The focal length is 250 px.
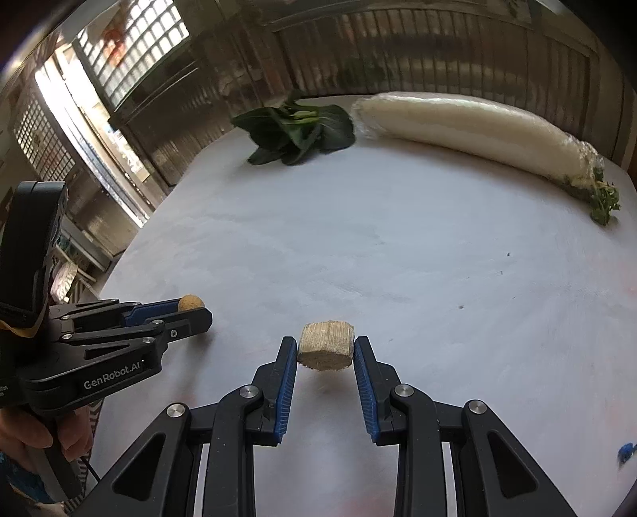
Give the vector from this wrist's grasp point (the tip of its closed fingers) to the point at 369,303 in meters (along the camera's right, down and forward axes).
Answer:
(0.031, -0.023, 0.028)

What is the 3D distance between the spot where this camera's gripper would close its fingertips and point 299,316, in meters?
0.042

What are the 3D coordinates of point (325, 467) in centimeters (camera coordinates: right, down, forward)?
(0.3, 10.4, 10.9)

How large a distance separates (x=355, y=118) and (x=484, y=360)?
0.295m

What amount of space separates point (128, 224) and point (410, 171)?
2098mm

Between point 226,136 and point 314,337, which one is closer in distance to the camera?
point 314,337

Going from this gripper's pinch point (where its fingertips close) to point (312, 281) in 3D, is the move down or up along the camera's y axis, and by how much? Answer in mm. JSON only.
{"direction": "up", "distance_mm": 37}

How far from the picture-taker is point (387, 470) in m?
0.100

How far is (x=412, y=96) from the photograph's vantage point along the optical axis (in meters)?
0.199

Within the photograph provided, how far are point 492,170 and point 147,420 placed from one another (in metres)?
0.407

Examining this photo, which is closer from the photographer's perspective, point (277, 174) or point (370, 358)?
point (370, 358)

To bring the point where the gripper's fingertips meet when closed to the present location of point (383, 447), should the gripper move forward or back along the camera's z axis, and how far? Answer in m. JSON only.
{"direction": "back", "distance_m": 0.021}

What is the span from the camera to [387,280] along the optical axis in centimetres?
16.3

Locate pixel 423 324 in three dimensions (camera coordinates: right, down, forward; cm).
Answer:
(6.4, 2.6, 14.0)

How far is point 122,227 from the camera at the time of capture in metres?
1.519

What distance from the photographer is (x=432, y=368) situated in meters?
0.124

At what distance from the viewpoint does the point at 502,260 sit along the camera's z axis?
142 millimetres

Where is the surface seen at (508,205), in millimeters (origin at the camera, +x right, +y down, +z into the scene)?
(169, -69, 164)

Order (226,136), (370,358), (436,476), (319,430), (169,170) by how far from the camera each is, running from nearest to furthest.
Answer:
(436,476) < (370,358) < (319,430) < (226,136) < (169,170)

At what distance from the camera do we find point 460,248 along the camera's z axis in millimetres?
158

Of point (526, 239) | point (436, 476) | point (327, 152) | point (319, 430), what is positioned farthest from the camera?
point (327, 152)

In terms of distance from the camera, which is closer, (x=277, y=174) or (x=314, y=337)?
(x=314, y=337)

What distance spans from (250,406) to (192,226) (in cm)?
27.0

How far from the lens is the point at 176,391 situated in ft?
0.518

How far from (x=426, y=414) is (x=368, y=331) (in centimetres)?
8.5

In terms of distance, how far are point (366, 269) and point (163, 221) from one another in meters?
0.320

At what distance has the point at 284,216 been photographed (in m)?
0.227
